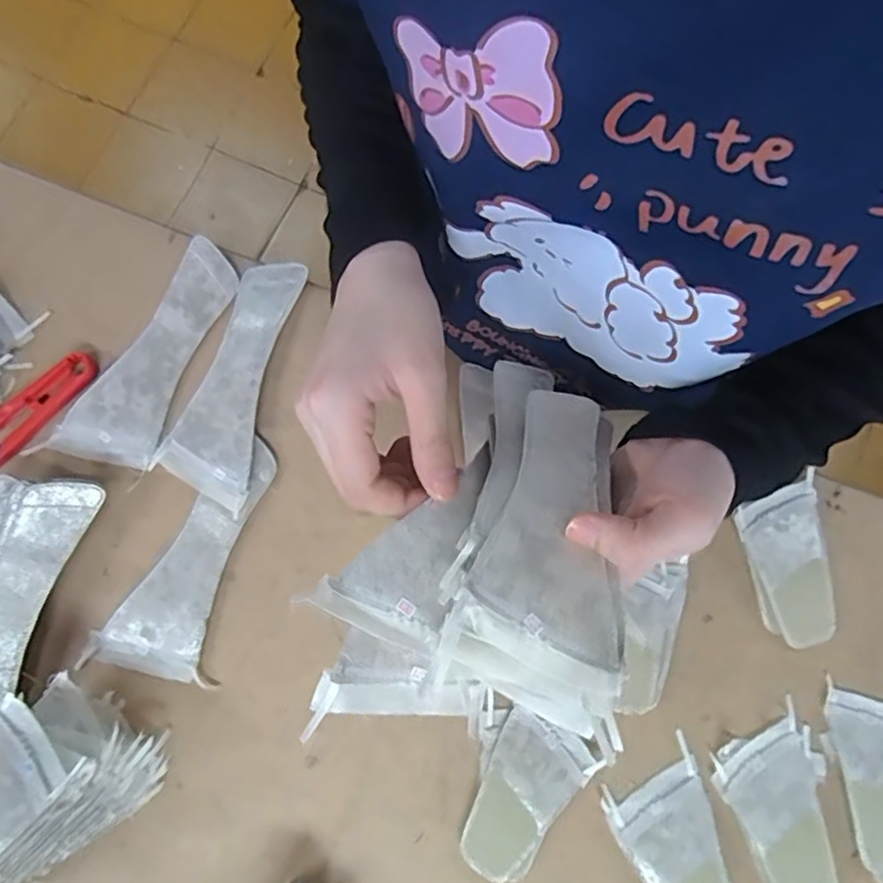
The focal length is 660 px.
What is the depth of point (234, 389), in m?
0.433
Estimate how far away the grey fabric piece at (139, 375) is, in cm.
43.7
